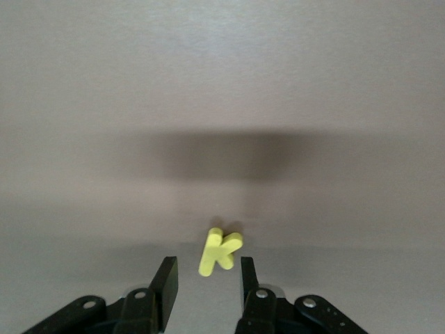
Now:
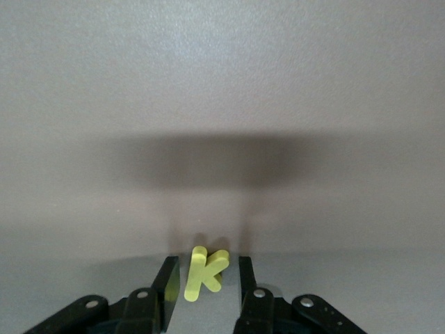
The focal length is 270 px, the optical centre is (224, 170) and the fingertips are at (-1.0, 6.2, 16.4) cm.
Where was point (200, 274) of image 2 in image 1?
[214, 253]
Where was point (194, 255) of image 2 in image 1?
[210, 235]
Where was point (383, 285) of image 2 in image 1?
[381, 278]
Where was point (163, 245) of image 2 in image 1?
[176, 231]
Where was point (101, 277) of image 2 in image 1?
[117, 259]
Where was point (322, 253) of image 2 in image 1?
[325, 246]
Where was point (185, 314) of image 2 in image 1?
[197, 288]
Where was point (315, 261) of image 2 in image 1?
[318, 253]
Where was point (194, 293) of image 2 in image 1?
[208, 269]
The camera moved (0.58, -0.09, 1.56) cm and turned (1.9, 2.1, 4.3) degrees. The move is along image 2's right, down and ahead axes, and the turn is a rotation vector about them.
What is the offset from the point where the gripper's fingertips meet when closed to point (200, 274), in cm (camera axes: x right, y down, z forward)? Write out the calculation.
Same point in image 1: (214, 253)
Lens distortion: small
Without the rotation = (214, 253) rotated by (-1.9, -2.1, -4.3) degrees = (211, 264)
Parallax in x = 211 - 200 = 11 px
Pixels from centre = 211 - 224 = -13 px
Depth = (focal length * move right - pixels from centre * move ahead) / parallax = (270 * 0.58 - (-13) * 1.56) / 11 = (156.6 - (-20.28)) / 11 = 176.88 / 11 = 16.1 cm
Right of the camera = (x - centre x) * depth / focal length = (200 - 224) * 16.1 / 270 = -1.4 cm
Down from the camera = (y - centre y) * depth / focal length = (274 - 170) * 16.1 / 270 = 6.2 cm
Offset = (right, down, depth) - fingertips = (-1.4, 6.2, 16.1) - (-1.0, 6.2, 16.4) = (-0.4, 0.0, -0.3) cm
Would the fingertips close on that exact spot? yes
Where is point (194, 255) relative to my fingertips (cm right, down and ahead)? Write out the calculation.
Same point in image 1: (210, 235)
Lens distortion: small, but the point shifts too little to triangulate reliably
Estimated depth ≈ 15.2 cm
Right of the camera = (x - centre x) * depth / focal length = (194 - 224) * 15.2 / 270 = -1.7 cm
Down from the camera = (y - centre y) * depth / focal length = (255 - 170) * 15.2 / 270 = 4.8 cm
Offset = (right, down, depth) - fingertips = (-1.7, 4.8, 15.2) - (-1.0, 6.2, 16.4) = (-0.7, -1.4, -1.2) cm
Would the fingertips close on that exact spot? maybe
